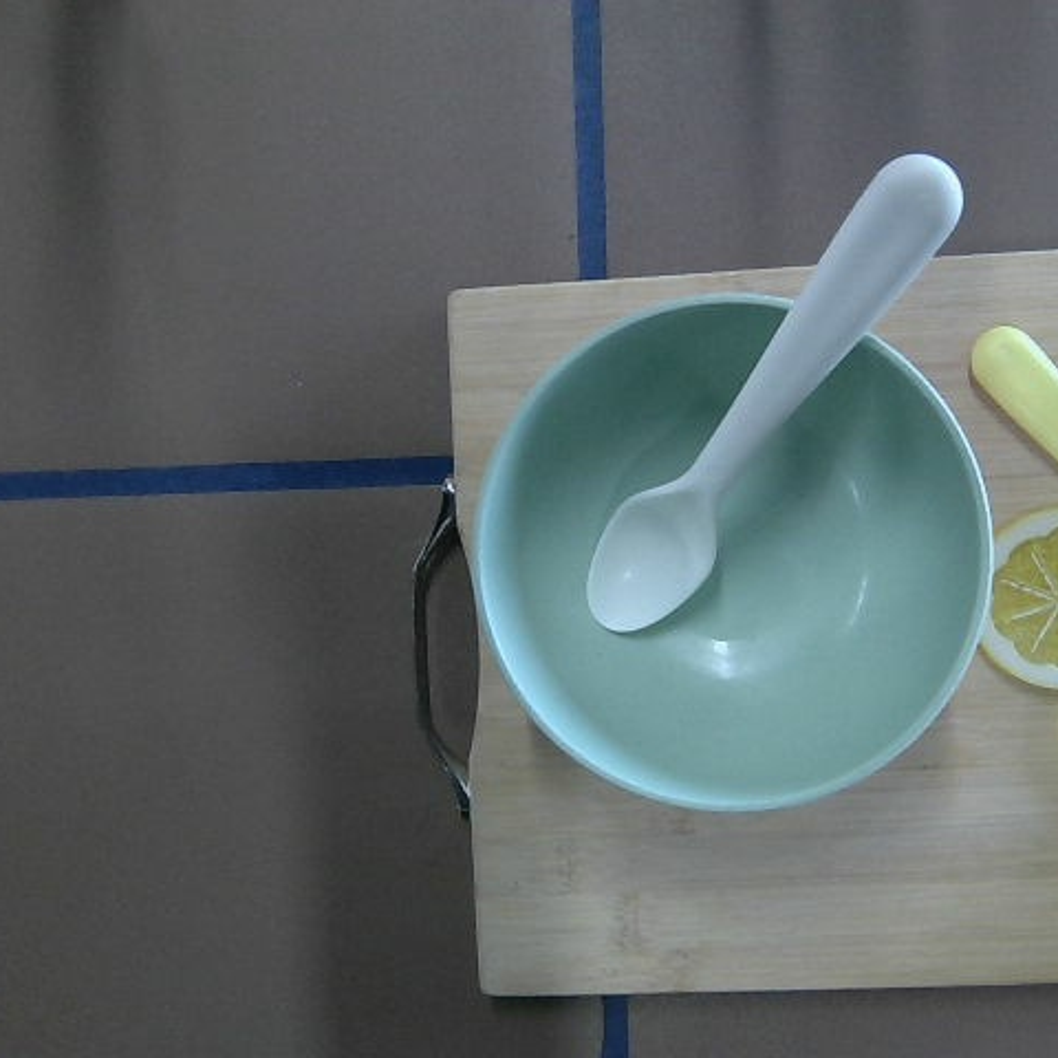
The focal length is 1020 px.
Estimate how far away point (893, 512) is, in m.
0.292
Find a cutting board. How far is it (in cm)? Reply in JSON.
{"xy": [818, 904], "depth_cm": 33.7}
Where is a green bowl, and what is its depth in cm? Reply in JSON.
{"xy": [818, 660], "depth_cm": 30.3}
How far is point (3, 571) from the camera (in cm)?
36.9
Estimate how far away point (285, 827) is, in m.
0.362
